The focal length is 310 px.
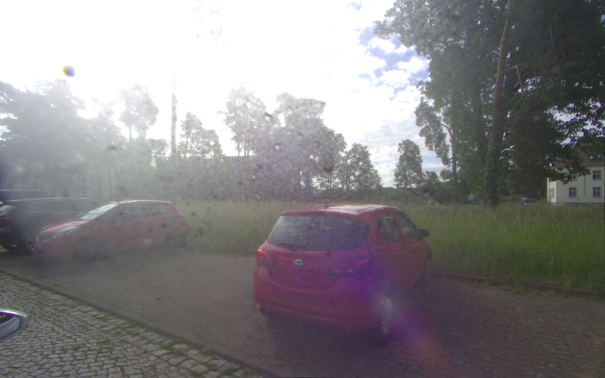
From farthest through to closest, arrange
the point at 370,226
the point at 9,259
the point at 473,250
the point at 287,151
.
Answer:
the point at 287,151 > the point at 9,259 > the point at 473,250 > the point at 370,226

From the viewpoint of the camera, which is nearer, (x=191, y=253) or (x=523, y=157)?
(x=191, y=253)

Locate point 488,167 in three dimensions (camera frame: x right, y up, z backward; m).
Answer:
(13.18, 1.87, -21.92)

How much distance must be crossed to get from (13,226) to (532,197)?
22777mm

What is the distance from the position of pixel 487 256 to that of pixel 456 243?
2.69 feet

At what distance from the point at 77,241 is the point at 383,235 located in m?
7.51

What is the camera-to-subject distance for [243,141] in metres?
55.7

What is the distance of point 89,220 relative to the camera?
316 inches

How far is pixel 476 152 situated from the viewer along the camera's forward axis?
28.4 meters

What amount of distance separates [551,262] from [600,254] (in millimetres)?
703

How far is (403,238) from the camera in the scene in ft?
14.0

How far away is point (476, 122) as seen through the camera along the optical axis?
76.4 feet

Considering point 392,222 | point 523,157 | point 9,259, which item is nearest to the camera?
point 392,222

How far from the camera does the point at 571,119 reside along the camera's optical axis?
22.0 m

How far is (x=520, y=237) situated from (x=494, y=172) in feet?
56.9

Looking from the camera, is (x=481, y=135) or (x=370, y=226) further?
(x=481, y=135)

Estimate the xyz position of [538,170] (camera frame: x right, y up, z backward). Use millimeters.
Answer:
(13168, 1300, -17280)

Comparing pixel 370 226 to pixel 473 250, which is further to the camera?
pixel 473 250

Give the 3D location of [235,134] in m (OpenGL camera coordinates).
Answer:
(-11.91, 10.16, -54.34)

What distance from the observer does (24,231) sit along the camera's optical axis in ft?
28.5

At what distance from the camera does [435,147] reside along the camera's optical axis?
145 feet

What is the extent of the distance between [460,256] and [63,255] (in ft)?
29.5

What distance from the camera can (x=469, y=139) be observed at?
2424 cm
